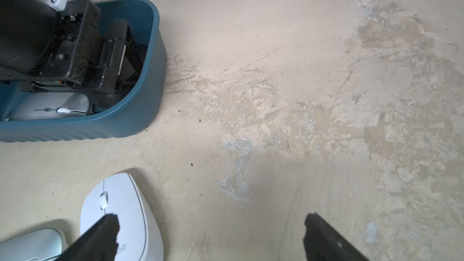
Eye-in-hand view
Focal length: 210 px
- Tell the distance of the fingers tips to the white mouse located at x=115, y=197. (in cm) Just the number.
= 12.9
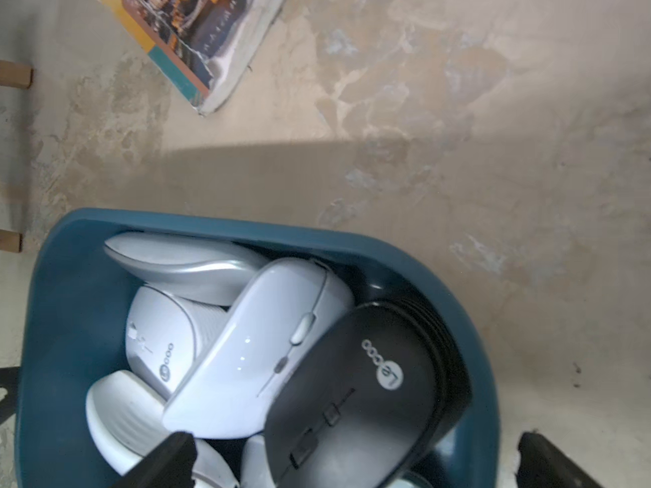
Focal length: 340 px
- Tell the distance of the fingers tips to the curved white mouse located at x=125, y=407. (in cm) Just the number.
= 14.7
